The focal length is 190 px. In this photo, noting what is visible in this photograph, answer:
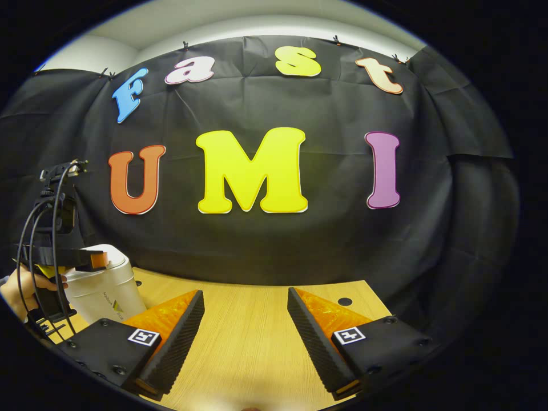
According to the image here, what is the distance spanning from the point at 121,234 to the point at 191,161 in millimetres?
488

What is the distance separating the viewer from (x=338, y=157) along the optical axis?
23.92 inches

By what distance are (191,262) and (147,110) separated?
2.475 ft

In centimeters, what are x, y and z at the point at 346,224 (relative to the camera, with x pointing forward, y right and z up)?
(63.2, 27.0, -7.7)

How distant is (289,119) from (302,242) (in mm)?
511

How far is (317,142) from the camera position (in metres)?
0.60

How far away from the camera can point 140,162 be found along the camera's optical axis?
550 millimetres

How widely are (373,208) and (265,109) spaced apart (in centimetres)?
58.6

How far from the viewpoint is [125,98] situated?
494mm

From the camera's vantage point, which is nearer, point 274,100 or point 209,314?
point 209,314

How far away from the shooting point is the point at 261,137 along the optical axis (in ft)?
1.96

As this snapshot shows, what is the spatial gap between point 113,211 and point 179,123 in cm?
51.3

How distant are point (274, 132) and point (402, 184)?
571 mm

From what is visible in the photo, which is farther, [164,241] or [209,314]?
[164,241]

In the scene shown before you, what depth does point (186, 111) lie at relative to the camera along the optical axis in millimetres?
555

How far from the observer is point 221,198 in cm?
60.0

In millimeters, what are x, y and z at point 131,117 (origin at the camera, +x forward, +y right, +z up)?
(512, -597, 449)

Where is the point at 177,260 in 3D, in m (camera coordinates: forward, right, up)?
(0.621, -0.380, -0.252)

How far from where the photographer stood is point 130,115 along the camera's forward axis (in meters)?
0.51

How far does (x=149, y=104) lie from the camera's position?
51.9 cm

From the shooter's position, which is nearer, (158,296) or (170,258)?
(158,296)
